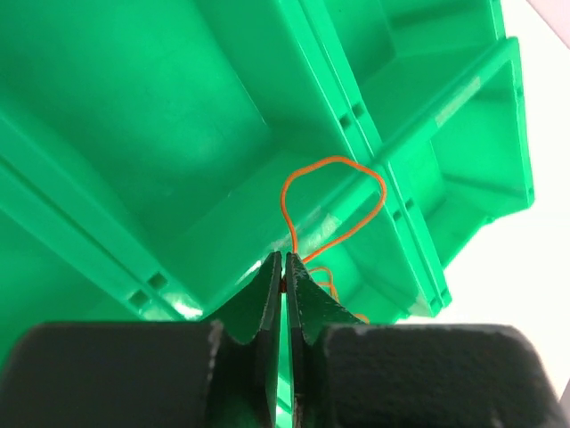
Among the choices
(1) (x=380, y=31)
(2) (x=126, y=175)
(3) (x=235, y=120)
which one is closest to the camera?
(2) (x=126, y=175)

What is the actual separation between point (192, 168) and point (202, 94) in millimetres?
44

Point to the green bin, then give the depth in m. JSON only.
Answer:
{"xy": [179, 107], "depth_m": 0.197}

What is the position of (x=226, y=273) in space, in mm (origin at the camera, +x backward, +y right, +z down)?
(-165, -28, 25)

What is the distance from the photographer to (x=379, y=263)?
0.253 m

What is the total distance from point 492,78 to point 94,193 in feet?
0.777

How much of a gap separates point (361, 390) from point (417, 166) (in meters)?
0.302

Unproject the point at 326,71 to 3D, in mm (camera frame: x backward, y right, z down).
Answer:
(-154, 17, -65)

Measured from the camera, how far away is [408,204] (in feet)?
0.641

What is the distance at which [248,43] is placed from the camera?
171mm

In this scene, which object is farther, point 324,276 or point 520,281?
point 520,281

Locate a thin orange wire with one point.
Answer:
(338,160)

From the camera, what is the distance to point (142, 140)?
192 mm

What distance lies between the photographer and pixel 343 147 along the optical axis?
172 millimetres

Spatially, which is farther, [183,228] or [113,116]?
[183,228]

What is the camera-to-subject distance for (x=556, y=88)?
387 millimetres

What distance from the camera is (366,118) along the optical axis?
0.171 metres

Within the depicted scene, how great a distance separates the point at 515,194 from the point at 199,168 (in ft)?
0.797

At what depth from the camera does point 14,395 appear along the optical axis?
30 millimetres
